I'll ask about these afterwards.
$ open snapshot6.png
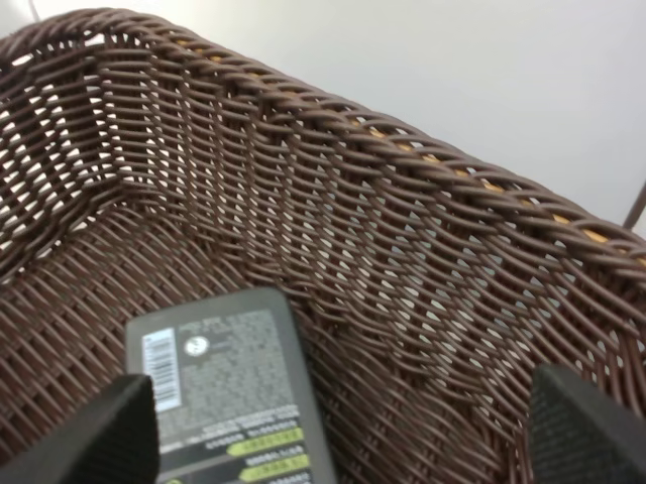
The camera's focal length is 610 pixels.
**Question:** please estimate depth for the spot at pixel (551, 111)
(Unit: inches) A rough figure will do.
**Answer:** 13

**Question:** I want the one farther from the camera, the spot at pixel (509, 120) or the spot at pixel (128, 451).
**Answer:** spot at pixel (509, 120)

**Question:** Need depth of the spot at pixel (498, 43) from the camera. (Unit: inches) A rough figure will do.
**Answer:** 13

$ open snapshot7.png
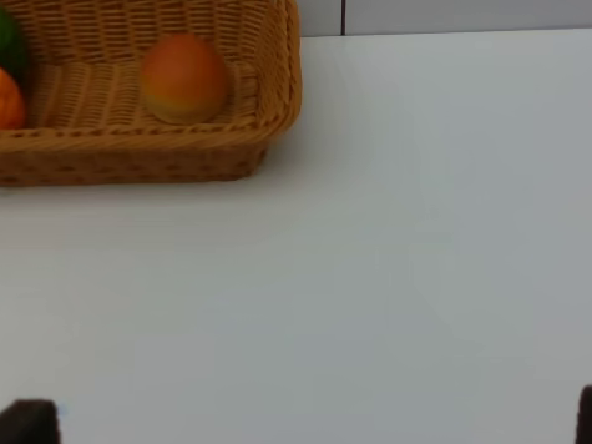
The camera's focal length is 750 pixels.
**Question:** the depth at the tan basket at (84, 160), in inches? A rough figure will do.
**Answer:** 20

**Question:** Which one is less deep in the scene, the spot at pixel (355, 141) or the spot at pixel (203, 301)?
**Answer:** spot at pixel (203, 301)

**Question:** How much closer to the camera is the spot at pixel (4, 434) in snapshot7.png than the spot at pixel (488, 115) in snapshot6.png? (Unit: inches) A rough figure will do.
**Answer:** 10

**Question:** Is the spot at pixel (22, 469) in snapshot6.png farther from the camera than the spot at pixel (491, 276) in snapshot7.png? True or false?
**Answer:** False

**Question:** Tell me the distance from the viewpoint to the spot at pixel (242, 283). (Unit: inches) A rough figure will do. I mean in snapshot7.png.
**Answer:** 19

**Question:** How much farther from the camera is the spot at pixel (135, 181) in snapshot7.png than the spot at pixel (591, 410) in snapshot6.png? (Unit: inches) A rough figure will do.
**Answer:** 18

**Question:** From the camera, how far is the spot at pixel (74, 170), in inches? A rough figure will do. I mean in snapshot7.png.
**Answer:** 21

